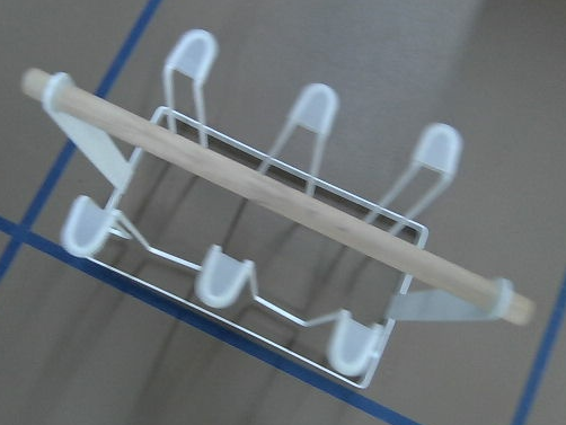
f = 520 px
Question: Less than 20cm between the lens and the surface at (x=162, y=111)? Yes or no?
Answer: No.

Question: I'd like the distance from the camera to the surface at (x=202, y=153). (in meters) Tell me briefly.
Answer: The surface at (x=202, y=153) sits 0.235m from the camera.

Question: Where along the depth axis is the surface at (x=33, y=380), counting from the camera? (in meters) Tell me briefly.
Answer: The camera sees the surface at (x=33, y=380) at a depth of 0.373m.

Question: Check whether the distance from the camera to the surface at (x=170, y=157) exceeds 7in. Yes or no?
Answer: Yes.

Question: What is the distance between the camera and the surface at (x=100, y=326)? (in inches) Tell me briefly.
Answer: The z-distance from the camera to the surface at (x=100, y=326) is 15.1in.

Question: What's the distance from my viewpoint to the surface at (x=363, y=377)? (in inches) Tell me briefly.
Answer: From the viewpoint of this photo, the surface at (x=363, y=377) is 15.4in away.

